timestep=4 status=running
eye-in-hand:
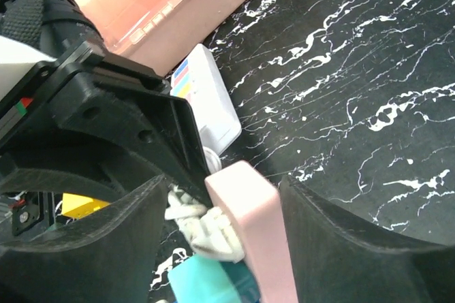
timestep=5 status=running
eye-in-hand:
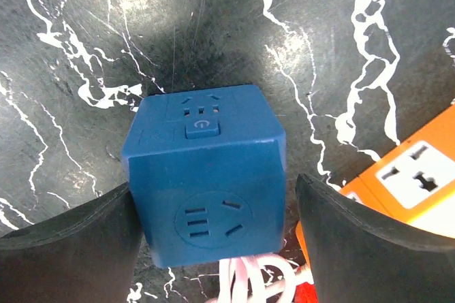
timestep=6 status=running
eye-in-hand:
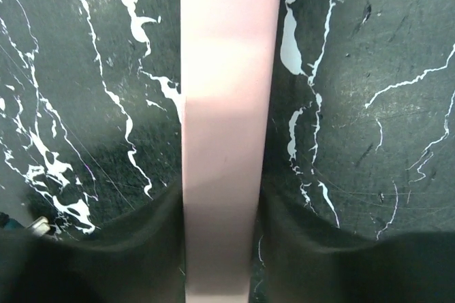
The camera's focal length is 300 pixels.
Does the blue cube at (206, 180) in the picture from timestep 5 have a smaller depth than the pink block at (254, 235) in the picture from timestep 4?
Yes.
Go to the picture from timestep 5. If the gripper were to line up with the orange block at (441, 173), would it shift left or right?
Right.
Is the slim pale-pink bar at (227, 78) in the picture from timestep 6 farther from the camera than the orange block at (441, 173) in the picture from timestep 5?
No.
